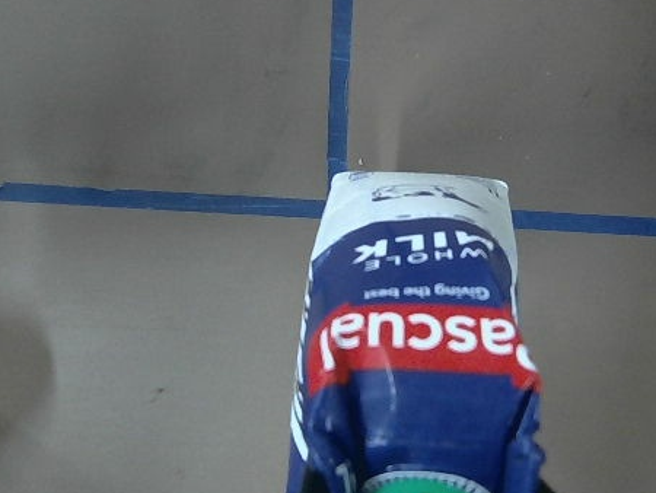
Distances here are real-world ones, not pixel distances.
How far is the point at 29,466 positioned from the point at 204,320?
5.55 inches

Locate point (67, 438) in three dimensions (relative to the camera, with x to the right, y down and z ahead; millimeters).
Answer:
(-150, 110, 401)

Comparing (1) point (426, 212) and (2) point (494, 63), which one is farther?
(2) point (494, 63)

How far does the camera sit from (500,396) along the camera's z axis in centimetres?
15.2

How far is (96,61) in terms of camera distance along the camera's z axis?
345 millimetres

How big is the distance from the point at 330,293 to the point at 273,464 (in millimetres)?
244

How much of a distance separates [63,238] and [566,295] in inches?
10.70

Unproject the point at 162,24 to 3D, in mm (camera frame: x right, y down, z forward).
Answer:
(-82, -110, 338)

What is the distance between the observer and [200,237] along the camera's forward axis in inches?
14.38

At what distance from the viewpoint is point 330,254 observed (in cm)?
20.5

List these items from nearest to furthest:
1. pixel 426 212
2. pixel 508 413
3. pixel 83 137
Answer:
pixel 508 413 < pixel 426 212 < pixel 83 137

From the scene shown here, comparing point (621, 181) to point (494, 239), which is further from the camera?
point (621, 181)

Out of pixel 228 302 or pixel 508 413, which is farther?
pixel 228 302

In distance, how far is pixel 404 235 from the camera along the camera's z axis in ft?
0.643

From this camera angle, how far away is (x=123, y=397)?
39.2 cm

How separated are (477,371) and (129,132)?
25.7 cm

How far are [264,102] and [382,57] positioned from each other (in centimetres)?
6.4

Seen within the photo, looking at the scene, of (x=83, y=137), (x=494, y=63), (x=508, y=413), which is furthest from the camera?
(x=83, y=137)

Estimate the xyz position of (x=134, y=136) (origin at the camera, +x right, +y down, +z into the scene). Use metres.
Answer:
(-0.099, -0.057, 0.354)

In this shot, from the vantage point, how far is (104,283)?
1.229 feet

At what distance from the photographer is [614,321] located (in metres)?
0.364

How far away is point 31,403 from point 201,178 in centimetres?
16.6

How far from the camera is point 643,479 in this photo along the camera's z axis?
38.7 cm
